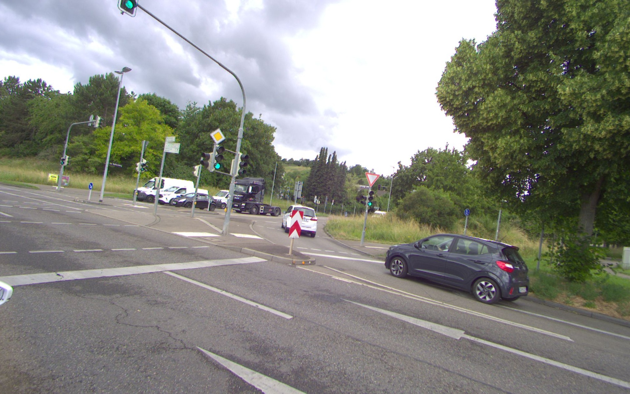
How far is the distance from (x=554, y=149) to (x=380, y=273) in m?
6.25

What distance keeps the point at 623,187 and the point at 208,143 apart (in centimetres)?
5405

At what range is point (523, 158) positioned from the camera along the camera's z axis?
31.0 feet

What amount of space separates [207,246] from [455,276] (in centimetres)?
682

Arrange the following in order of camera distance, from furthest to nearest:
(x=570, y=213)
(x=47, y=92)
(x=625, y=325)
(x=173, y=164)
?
(x=47, y=92)
(x=173, y=164)
(x=570, y=213)
(x=625, y=325)

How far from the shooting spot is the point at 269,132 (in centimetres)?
6112

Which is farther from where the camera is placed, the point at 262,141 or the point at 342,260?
the point at 262,141

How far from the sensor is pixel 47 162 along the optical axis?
51.4 metres

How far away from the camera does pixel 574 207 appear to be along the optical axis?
10.7 meters

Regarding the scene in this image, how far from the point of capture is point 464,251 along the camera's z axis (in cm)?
828

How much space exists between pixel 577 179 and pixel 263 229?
1399 centimetres

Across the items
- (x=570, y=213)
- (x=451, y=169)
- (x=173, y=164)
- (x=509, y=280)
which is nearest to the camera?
(x=509, y=280)

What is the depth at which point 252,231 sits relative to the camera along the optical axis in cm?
1525

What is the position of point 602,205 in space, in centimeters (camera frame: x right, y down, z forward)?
(912, -1, 1033)

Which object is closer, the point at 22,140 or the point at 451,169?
the point at 451,169

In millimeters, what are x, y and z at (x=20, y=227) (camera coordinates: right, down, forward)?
(-7553, 527, 8257)

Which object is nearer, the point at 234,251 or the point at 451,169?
the point at 234,251

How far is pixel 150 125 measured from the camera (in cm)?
4966

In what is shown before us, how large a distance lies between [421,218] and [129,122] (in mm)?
42636

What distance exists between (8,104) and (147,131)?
110 feet

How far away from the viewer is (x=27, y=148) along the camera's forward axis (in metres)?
54.2

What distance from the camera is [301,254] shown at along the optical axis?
9685 millimetres

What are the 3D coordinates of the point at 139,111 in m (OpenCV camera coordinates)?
(-26.50, -13.51, 48.42)
